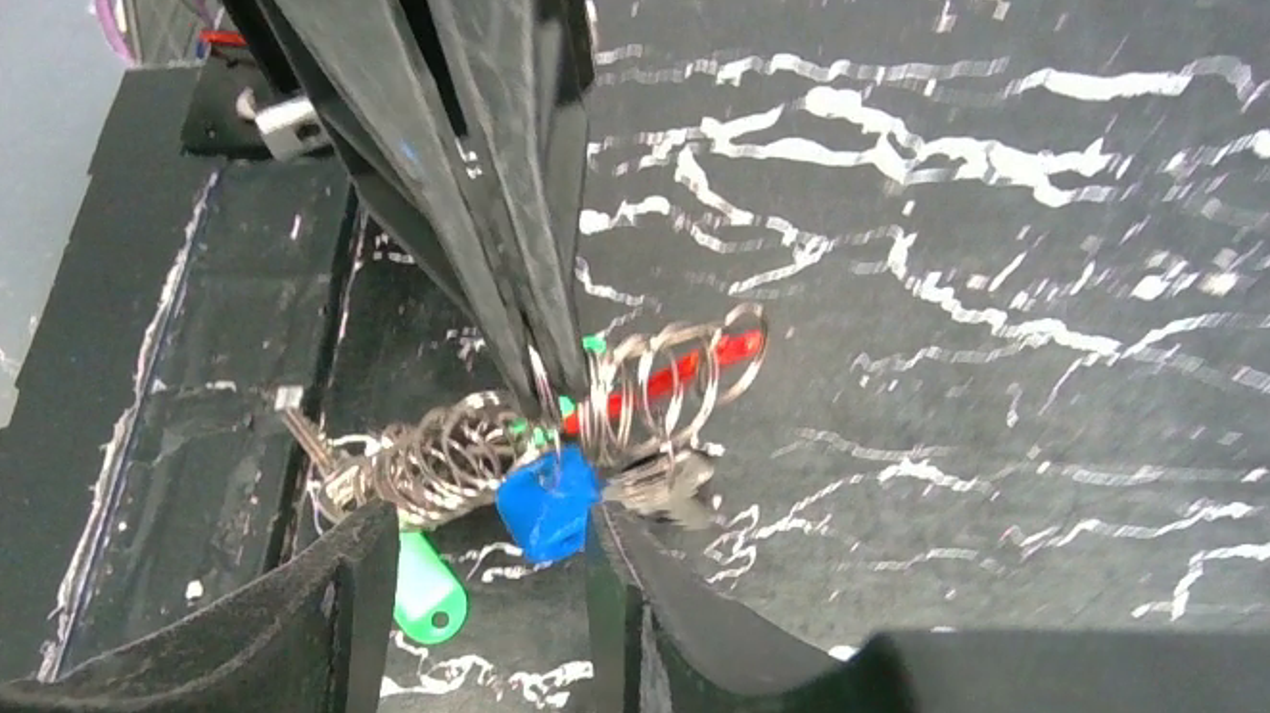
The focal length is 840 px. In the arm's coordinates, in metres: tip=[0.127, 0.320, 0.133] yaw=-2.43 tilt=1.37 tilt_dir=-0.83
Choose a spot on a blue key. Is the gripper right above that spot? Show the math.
Blue key: pixel (549, 495)
Going straight down, the gripper lands at: (546, 657)
Offset right in the image: about 0.010 m
Offset up in the image: about 0.007 m
Image right, in the arm's axes = (cos(yaw), sin(yaw)) = (cos(-2.43), sin(-2.43)) = (-0.757, -0.653)
Image up, in the arm's axes = (-sin(yaw), cos(yaw)) = (0.653, -0.757)
Move = offset right * image right + offset up * image up = 0.010 * (-0.757, -0.653) + 0.007 * (0.653, -0.757) = (-0.003, -0.012) m
Goal = tip + move = (0.127, 0.320) + (-0.003, -0.012) = (0.124, 0.308) m
Length of the move = sqrt((-0.003)^2 + (-0.012)^2) = 0.012 m
Lined up (within 0.02 m)? 0.012 < 0.02, so yes
